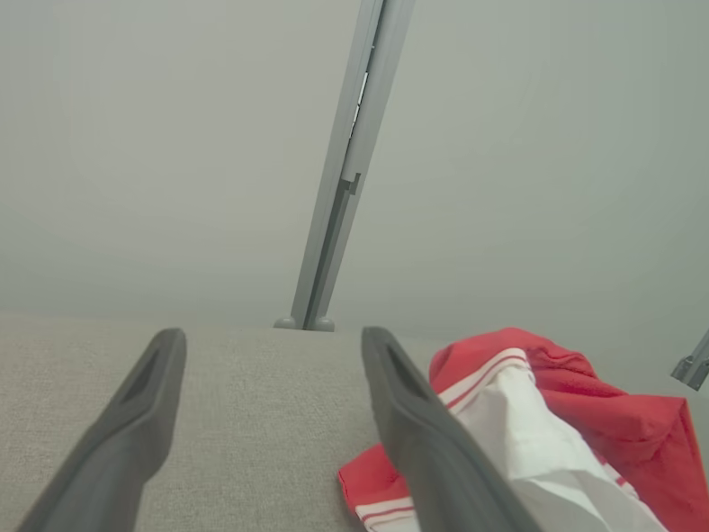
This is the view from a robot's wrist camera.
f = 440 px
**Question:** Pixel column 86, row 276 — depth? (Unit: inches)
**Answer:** About 23.5 inches.

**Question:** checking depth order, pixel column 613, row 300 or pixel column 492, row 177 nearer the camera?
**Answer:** Pixel column 492, row 177.

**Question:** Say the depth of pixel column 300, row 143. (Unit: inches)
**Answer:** About 25.1 inches.

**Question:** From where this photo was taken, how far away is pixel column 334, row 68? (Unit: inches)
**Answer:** About 24.1 inches.

